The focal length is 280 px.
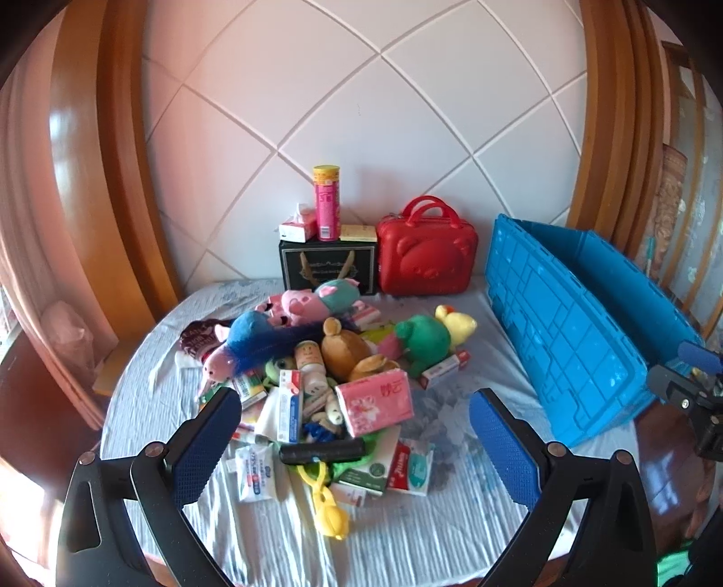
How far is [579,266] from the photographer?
28.22 inches

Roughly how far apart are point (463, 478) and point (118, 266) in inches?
45.71

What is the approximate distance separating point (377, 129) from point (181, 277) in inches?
34.60

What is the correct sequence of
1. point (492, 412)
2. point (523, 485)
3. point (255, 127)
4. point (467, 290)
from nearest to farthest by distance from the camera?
point (523, 485) → point (492, 412) → point (255, 127) → point (467, 290)

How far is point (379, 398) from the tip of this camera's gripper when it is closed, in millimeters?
334

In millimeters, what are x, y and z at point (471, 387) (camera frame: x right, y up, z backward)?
(265, -181, -588)

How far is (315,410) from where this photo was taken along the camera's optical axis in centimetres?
49.2

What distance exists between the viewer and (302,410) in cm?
48.5

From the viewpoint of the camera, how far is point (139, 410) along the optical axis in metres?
0.50

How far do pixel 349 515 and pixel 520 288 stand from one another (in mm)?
587

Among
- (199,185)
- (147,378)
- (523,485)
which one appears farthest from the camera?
(199,185)

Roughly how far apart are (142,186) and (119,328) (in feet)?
2.09

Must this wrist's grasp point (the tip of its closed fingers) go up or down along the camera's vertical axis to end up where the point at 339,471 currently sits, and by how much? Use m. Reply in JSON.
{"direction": "down", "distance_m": 0.238}

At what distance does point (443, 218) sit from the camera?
76.4cm

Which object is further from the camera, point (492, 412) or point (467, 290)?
point (467, 290)

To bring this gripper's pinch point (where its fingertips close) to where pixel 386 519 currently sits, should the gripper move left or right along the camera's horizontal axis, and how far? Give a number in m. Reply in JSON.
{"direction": "right", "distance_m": 0.051}

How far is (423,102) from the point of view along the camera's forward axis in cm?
62.7

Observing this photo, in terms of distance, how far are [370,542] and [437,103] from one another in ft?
3.41

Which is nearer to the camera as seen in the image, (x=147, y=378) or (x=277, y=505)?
(x=277, y=505)

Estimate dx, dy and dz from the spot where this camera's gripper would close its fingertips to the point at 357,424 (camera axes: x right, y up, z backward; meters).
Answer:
(0.001, -0.155, -0.299)

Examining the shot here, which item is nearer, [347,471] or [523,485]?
[523,485]

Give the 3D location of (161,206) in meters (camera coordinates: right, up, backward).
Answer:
(-0.681, 0.357, -0.750)

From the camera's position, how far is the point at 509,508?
0.35 m

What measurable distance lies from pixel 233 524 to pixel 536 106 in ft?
4.41

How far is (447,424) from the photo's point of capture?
51.8 cm

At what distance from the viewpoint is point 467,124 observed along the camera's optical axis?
0.66 metres

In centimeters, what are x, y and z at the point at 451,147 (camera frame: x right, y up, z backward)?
(28.8, 48.9, -71.3)
